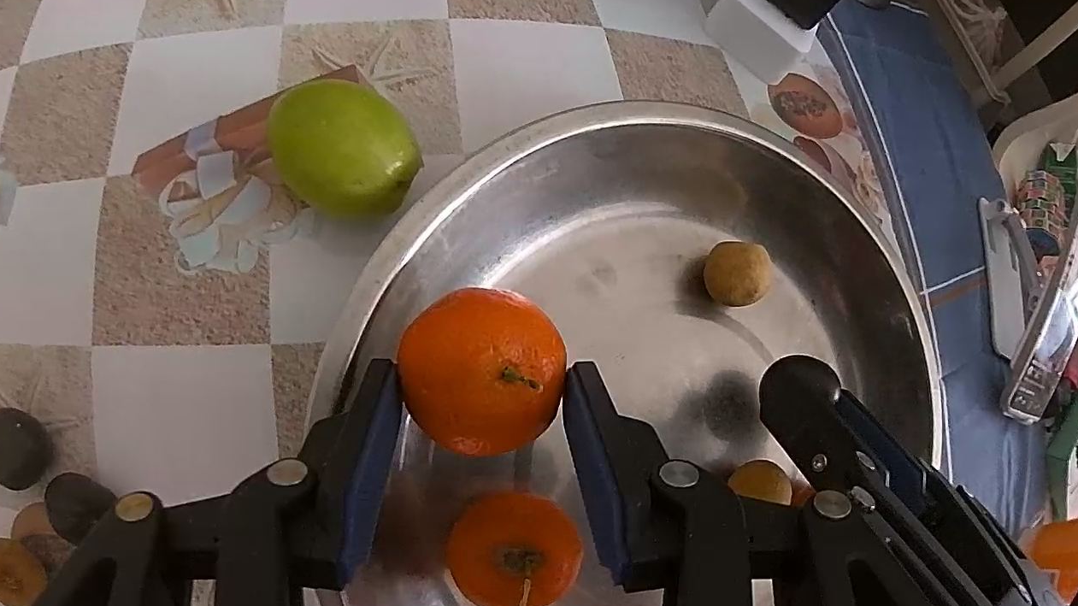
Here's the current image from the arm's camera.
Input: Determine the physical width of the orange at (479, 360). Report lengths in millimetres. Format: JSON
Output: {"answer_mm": 37}
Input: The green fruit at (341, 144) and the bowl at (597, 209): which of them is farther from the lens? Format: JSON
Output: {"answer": "bowl"}
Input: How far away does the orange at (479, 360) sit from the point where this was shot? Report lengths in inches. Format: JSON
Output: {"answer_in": 4.2}
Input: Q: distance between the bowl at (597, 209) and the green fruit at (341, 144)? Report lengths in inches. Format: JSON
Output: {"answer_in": 3.4}
